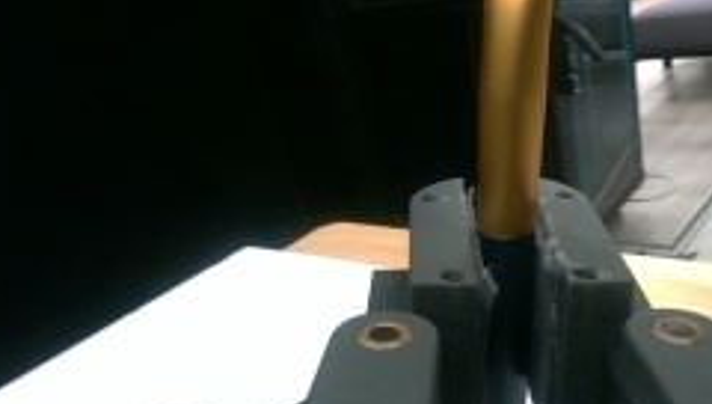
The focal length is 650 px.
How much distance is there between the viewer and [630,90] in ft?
6.513

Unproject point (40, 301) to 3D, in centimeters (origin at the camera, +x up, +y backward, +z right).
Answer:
(-17.5, -118.2, -53.6)

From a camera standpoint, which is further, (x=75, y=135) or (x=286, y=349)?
(x=75, y=135)

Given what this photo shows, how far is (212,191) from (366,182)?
365 mm

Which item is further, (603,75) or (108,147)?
(603,75)

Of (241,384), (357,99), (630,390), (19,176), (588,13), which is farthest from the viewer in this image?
(588,13)

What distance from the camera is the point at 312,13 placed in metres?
1.471

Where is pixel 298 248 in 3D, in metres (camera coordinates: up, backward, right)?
(-0.047, -0.658, -0.055)

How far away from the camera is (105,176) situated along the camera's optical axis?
1256mm

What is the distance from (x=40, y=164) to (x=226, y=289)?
763 mm

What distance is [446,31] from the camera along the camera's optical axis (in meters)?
1.369

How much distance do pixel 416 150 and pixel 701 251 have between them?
0.895 meters

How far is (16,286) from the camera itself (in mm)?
1158

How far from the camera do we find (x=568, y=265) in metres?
0.080

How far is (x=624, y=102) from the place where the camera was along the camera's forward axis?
6.413ft

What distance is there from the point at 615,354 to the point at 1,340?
125.4 cm

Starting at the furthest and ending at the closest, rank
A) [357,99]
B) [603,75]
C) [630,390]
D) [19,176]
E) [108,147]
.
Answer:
[603,75] > [357,99] > [108,147] > [19,176] > [630,390]

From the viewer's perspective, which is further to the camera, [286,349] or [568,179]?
[568,179]

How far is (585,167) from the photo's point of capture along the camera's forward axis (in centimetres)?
170.7

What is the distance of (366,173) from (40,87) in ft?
2.248

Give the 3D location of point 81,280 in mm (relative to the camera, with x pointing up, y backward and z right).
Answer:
(-145, -1228, -486)

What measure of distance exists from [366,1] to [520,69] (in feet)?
4.737

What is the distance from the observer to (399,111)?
1.522 metres
